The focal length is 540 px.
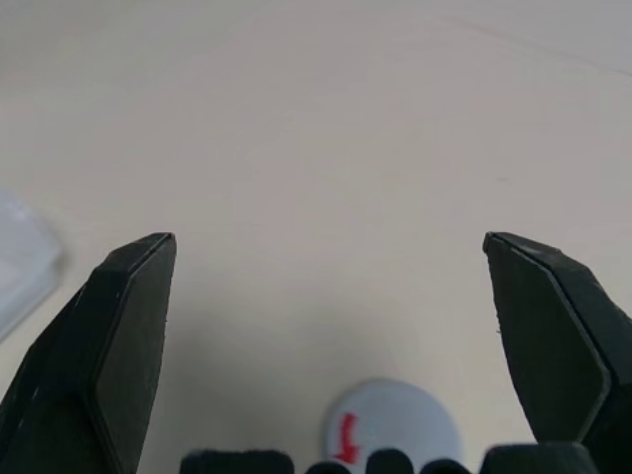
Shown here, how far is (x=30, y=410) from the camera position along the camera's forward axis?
0.243 ft

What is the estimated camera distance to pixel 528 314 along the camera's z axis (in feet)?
0.348

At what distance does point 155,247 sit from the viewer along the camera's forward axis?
0.376 ft

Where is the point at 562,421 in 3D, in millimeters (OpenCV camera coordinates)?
(40, 30, 90)

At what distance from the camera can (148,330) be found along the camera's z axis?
106 mm

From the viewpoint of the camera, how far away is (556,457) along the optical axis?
63mm

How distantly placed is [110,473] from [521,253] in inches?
3.44

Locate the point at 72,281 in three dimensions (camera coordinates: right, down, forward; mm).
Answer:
(-126, 23, 268)

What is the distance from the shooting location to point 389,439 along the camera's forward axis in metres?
0.207

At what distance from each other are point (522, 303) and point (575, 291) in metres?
0.014

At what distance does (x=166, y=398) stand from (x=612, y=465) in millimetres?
180

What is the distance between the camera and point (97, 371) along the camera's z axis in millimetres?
81

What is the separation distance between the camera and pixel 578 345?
0.289ft

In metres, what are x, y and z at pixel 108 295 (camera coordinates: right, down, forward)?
(-0.038, 0.011, 0.095)

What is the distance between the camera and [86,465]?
0.083 meters
